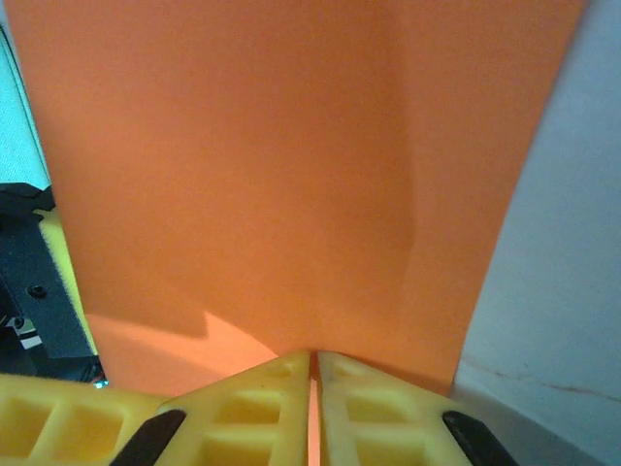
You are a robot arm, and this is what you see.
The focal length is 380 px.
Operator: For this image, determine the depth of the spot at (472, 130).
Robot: Around 6 centimeters.
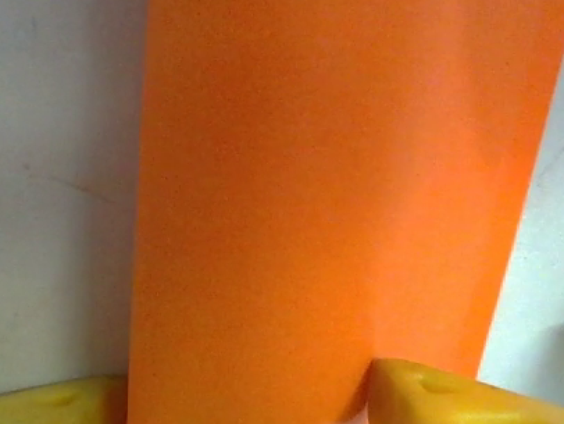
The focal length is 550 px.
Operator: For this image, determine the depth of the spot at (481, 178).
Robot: Around 11 centimeters.
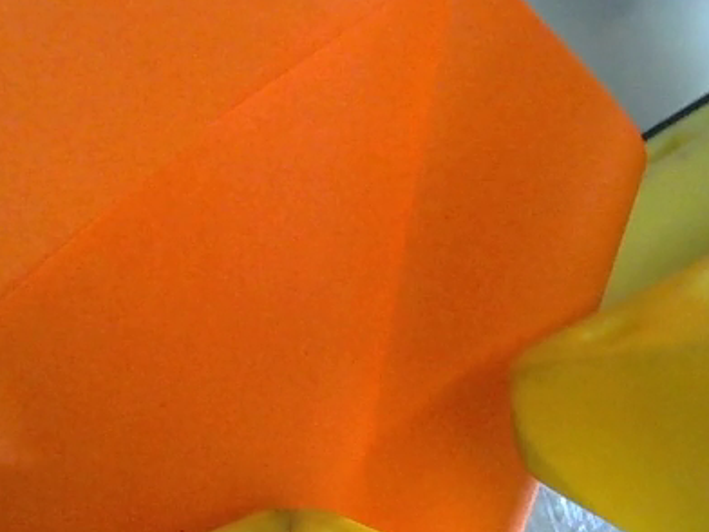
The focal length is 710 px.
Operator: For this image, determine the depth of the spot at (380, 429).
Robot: Around 10 centimeters.
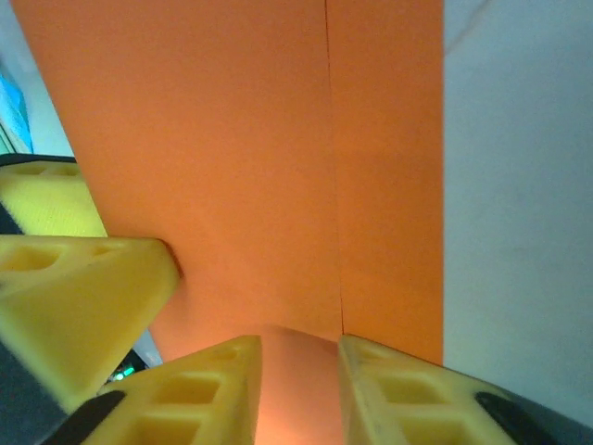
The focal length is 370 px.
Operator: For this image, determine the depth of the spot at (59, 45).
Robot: Around 9 centimeters.
